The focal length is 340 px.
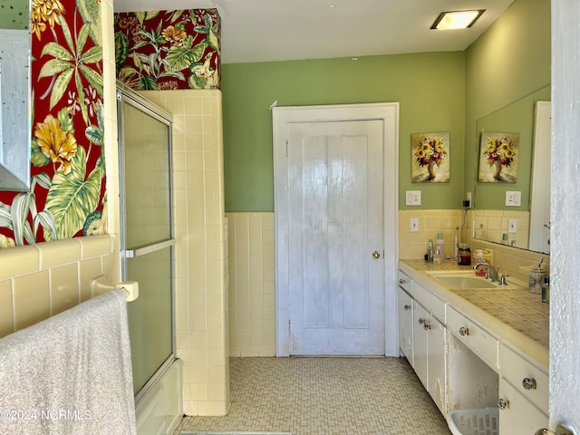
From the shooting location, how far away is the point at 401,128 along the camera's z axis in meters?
2.89

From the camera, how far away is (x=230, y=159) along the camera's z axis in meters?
2.98

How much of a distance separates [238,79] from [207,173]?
1.23 meters

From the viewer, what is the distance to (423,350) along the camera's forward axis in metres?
2.25

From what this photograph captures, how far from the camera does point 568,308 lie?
563mm

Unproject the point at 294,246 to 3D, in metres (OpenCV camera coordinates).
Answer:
(0.04, 0.25, 2.95)

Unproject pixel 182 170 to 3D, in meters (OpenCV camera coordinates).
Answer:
(-0.67, -0.29, 2.14)

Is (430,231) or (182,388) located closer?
(182,388)

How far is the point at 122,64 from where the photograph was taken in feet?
7.14

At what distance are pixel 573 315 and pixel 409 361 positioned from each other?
7.52ft

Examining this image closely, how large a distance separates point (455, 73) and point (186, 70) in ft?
7.08

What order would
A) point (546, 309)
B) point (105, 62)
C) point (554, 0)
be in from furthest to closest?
point (546, 309) → point (105, 62) → point (554, 0)

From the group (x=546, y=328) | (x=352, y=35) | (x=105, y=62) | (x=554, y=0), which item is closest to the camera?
(x=554, y=0)

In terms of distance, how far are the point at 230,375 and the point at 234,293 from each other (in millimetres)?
649

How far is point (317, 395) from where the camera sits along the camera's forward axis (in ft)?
7.71

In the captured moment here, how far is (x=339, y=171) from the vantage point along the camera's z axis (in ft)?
9.50

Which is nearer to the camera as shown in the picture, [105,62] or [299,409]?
[105,62]

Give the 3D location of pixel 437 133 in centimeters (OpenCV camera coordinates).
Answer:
(123, -70, 286)

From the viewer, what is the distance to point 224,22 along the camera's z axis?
91.7 inches

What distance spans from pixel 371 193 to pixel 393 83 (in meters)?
0.94

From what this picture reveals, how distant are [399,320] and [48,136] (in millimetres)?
2741

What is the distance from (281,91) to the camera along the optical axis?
9.60 ft
